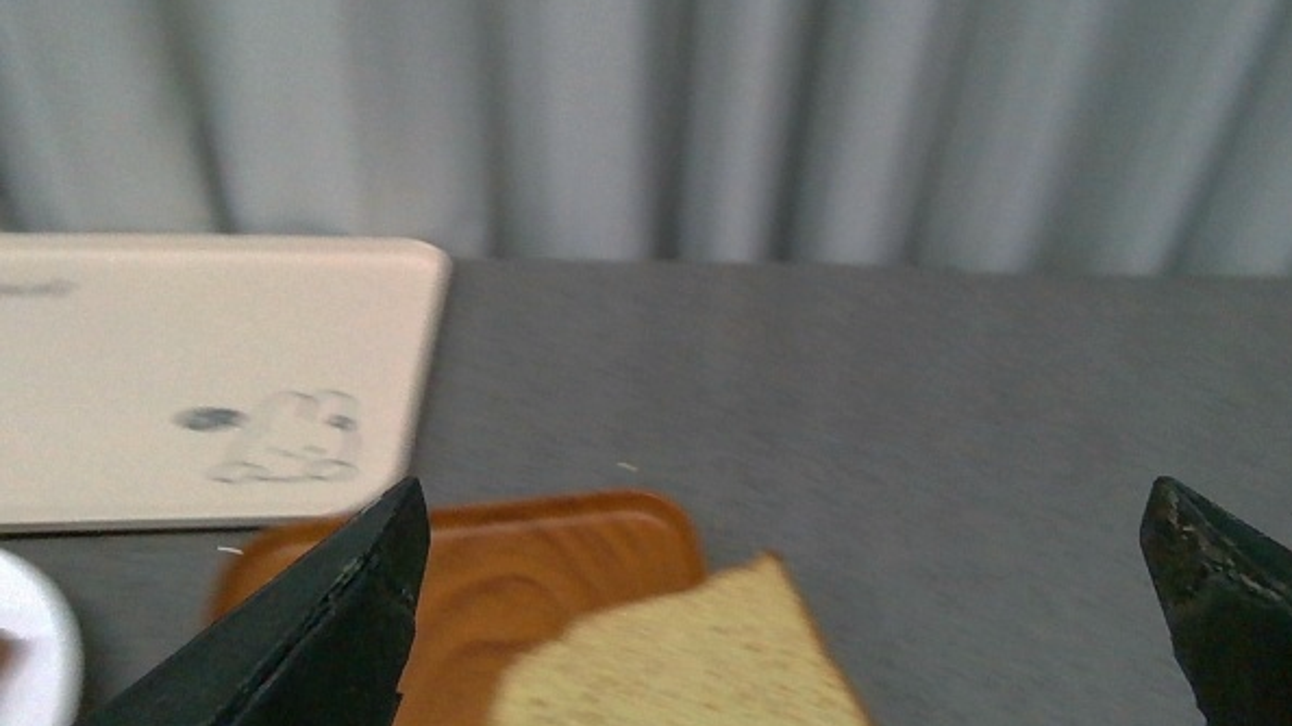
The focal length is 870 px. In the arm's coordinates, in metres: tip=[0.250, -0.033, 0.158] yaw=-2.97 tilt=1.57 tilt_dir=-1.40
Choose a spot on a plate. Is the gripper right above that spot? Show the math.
Plate: pixel (40, 668)
Going straight down, the gripper lands: below the picture
Gap right in the picture ~ -0.254 m
Gap up in the picture ~ 0.147 m
Picture right, in the arm's axes = (cos(yaw), sin(yaw)) = (cos(-2.97), sin(-2.97)) = (-0.985, -0.171)
Picture up, in the arm's axes = (-sin(yaw), cos(yaw)) = (0.171, -0.985)
Move = gap right * picture right + gap up * picture up = -0.254 * (-0.985, -0.171) + 0.147 * (0.171, -0.985) = (0.275, -0.101) m
Goal = tip + move = (0.250, -0.033) + (0.275, -0.101) = (0.525, -0.134) m
Distance to move = sqrt(0.275**2 + (-0.101)**2) = 0.293 m
Lined up (within 0.02 m)? 0.293 >= 0.02, so no
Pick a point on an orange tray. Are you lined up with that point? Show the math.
Orange tray: pixel (514, 570)
Going straight down, the gripper lands: below the picture
Gap right in the picture ~ -0.079 m
Gap up in the picture ~ 0.223 m
Picture right, in the arm's axes = (cos(yaw), sin(yaw)) = (cos(-2.97), sin(-2.97)) = (-0.985, -0.171)
Picture up, in the arm's axes = (-sin(yaw), cos(yaw)) = (0.171, -0.985)
Move = gap right * picture right + gap up * picture up = -0.079 * (-0.985, -0.171) + 0.223 * (0.171, -0.985) = (0.116, -0.206) m
Goal = tip + move = (0.250, -0.033) + (0.116, -0.206) = (0.366, -0.239) m
Distance to move = sqrt(0.116**2 + (-0.206)**2) = 0.236 m
Lined up (within 0.02 m)? 0.236 >= 0.02, so no
